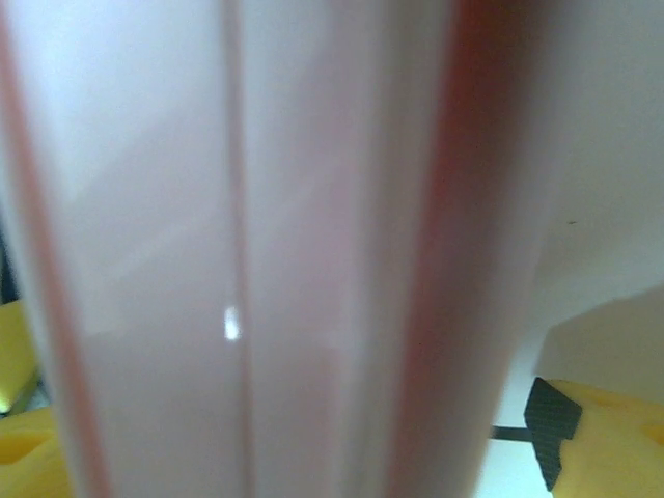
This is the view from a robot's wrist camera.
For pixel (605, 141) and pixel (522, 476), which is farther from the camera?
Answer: pixel (522, 476)
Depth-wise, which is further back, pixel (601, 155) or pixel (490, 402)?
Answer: pixel (490, 402)
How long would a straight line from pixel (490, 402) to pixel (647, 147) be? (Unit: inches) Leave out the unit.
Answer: 2.7
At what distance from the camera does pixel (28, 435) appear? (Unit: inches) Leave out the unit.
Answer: 2.8
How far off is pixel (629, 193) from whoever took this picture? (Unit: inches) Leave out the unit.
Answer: 3.1
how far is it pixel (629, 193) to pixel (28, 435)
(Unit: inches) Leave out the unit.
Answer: 4.7
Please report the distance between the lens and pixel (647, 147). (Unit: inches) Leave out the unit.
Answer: 3.0
